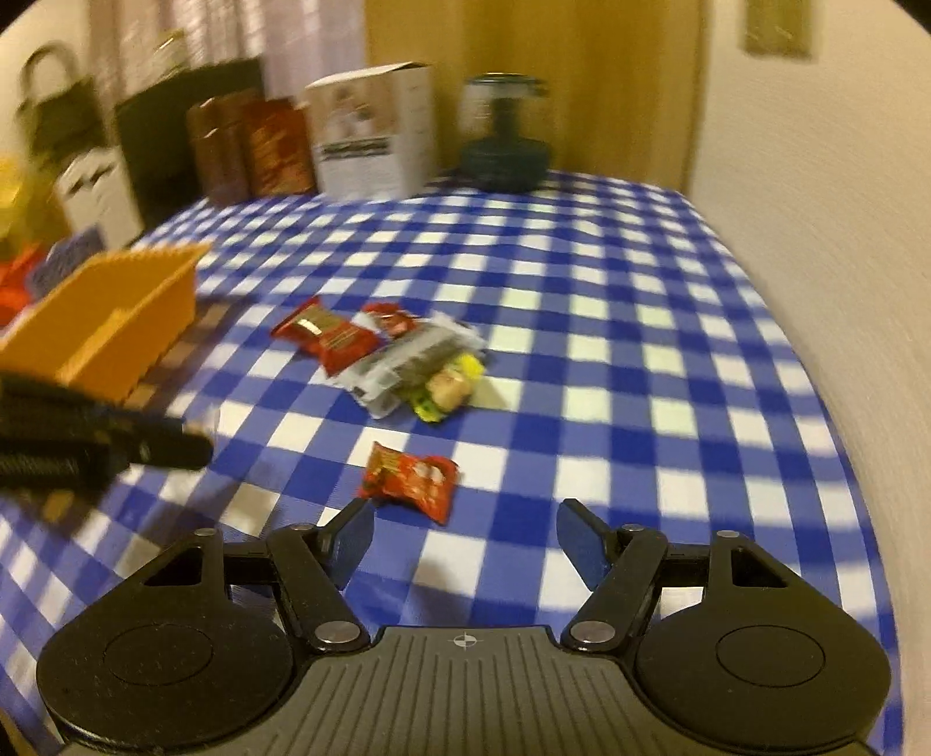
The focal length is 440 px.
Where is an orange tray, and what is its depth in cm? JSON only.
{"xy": [146, 308], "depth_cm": 26.9}
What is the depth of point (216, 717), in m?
0.04
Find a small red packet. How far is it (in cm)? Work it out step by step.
Pixel: (422, 481)
Opposite edges: (367, 465), (452, 494)
Size in the image = sqrt((452 - 367)^2 + (494 - 465)^2) = 90 px
True size: about 4.3 cm
Distance = focal length * true size / size in the image = 440 * 4.3 / 90 = 21.0 cm
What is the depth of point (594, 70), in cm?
47.1
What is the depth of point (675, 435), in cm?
23.2
